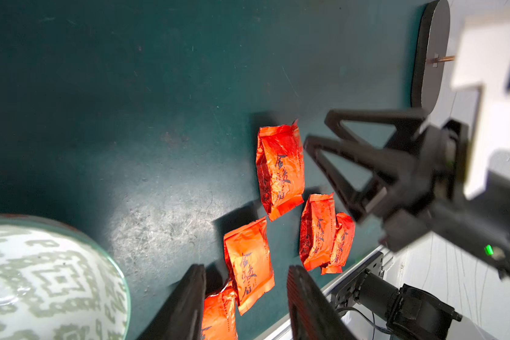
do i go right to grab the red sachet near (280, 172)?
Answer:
yes
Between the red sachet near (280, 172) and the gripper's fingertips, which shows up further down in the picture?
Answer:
the gripper's fingertips
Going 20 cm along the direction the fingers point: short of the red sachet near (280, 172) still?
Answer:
no
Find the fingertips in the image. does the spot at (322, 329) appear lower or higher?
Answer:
lower
